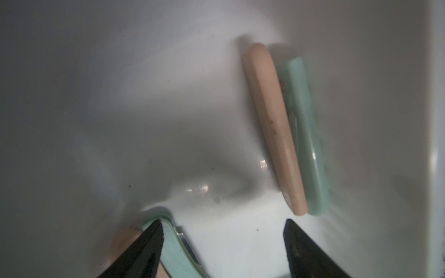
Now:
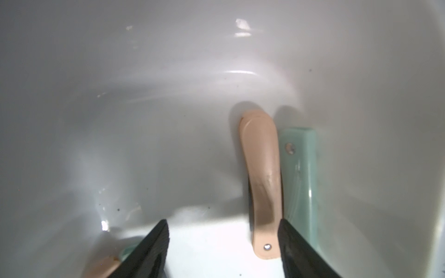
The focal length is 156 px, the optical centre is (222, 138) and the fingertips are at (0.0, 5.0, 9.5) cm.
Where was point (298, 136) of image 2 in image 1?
[284, 70]
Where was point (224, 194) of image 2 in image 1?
[228, 149]
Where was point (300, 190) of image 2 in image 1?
[298, 128]
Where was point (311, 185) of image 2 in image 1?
[307, 120]
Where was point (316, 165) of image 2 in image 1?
[309, 97]
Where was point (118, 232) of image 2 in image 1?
[133, 207]
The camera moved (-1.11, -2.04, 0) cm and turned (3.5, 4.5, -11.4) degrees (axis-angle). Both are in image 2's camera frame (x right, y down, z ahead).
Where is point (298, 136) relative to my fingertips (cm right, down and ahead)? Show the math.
Same point in image 1: (284, 70)
Lens distortion: small, but non-square pixels can throw off triangulation
Depth by eye ~ 9.0 cm
Right of the camera = (x - centre x) * depth / focal length = (298 - 222) * 9.0 / 156 = 4.4 cm
Down from the camera = (y - centre y) * depth / focal length = (136 - 138) * 9.0 / 156 = -0.1 cm
Offset = (right, down, depth) - fingertips = (4.4, -0.1, 9.0) - (0.0, 5.0, 9.5) = (4.4, -5.1, -0.5) cm
Between the fingers? no
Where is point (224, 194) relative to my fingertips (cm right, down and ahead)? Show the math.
Same point in image 1: (228, 149)
Lens distortion: small, but non-square pixels can throw off triangulation
Depth by eye ~ 10.6 cm
Right of the camera ~ 0.2 cm
Down from the camera ~ 3.6 cm
Offset = (right, down, depth) - fingertips = (0.2, 3.6, 10.6) - (0.0, 5.0, 9.5) = (0.2, -1.4, 1.1) cm
Between the fingers? no
